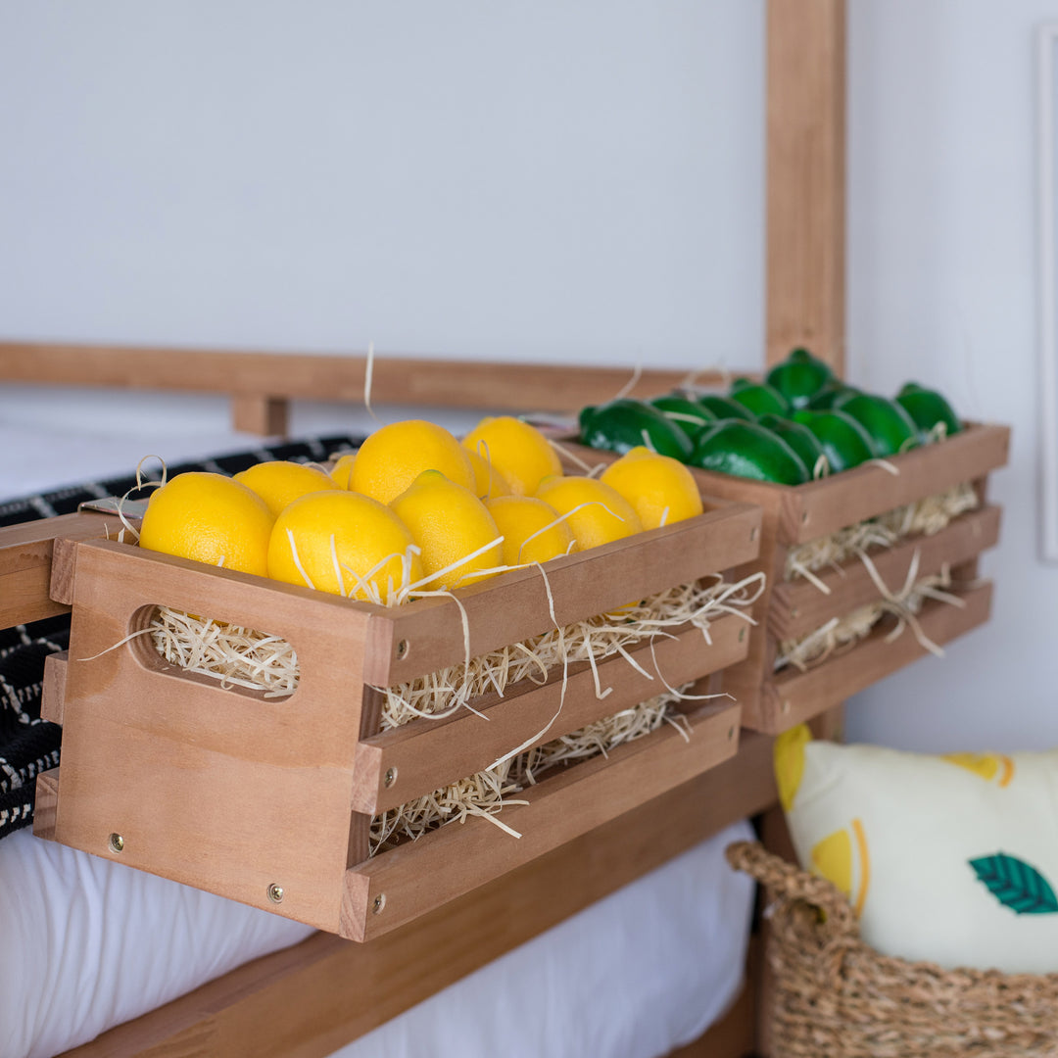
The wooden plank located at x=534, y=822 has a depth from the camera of 112.6 centimetres.
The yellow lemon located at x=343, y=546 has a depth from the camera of 104.1 centimetres.
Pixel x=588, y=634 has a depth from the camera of 115.8 centimetres.
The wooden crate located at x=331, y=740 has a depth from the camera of 101.4 centimetres.
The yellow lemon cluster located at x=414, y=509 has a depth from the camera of 108.8 centimetres.
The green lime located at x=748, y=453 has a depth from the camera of 139.3 centimetres.
